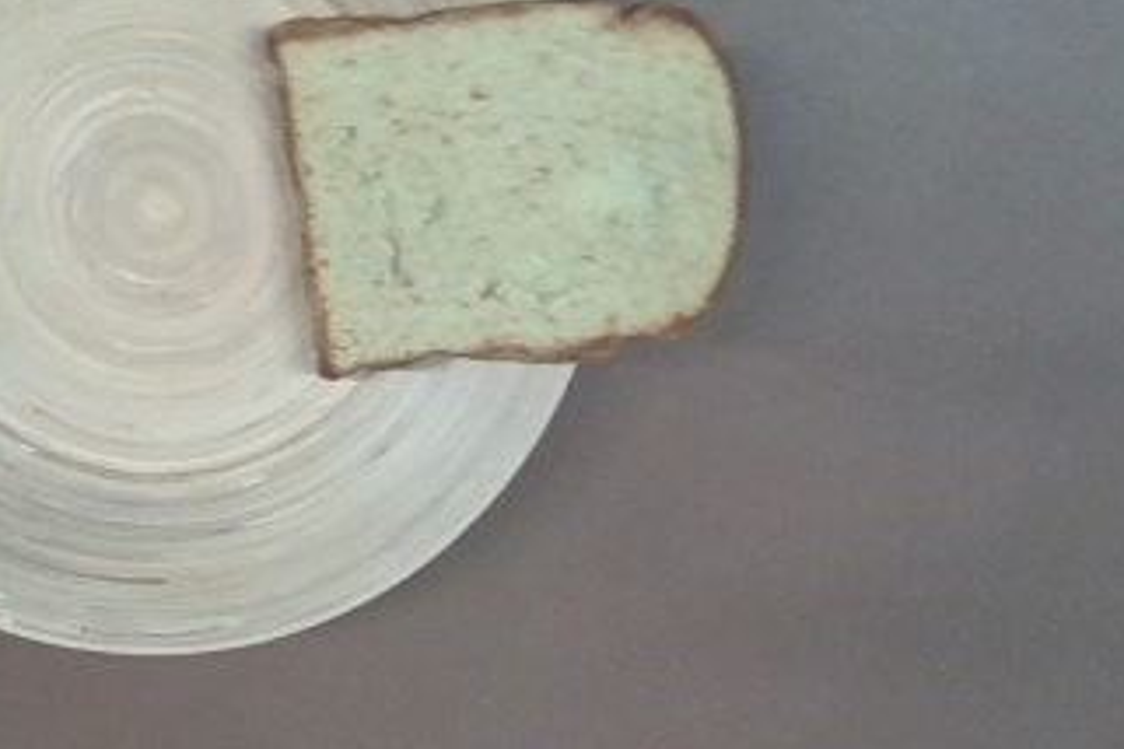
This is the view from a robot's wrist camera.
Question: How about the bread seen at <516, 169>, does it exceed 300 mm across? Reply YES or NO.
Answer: NO.

